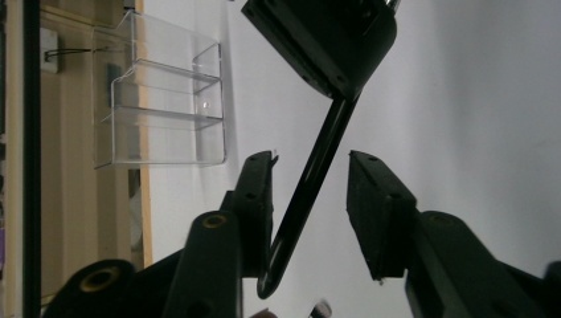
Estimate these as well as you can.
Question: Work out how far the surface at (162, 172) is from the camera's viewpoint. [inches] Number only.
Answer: 15.4

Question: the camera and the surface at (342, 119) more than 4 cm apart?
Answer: Yes

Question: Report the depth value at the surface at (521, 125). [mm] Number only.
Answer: 125

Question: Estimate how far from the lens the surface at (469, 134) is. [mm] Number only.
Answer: 139

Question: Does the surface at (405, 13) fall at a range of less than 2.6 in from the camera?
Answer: No

